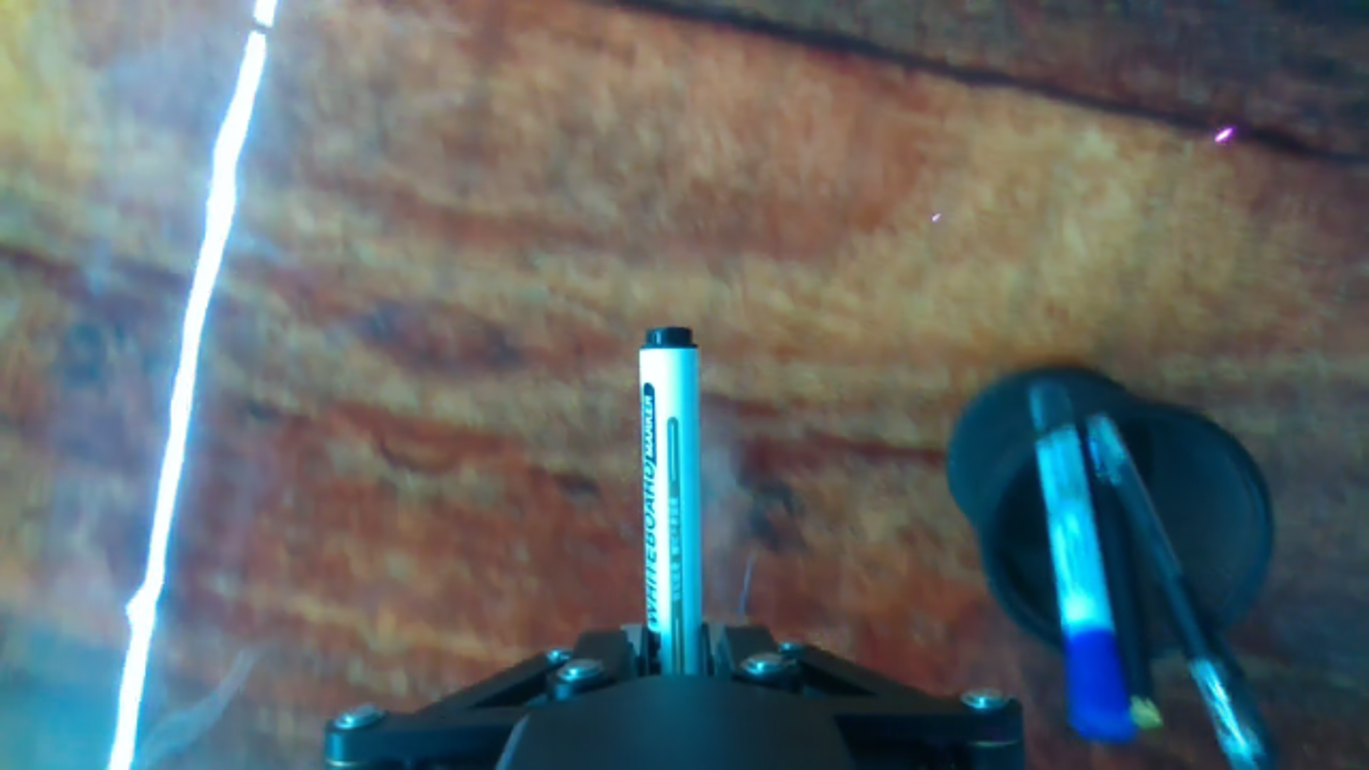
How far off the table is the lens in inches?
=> ~16.2 inches
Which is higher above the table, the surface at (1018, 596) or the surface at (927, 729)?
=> the surface at (927, 729)
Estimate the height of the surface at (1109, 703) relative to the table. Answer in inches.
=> ~5.0 inches
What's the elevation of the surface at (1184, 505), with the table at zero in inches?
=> ~2.4 inches
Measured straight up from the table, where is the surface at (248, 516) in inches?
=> ~0.0 inches
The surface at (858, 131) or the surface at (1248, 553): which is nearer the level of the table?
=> the surface at (858, 131)
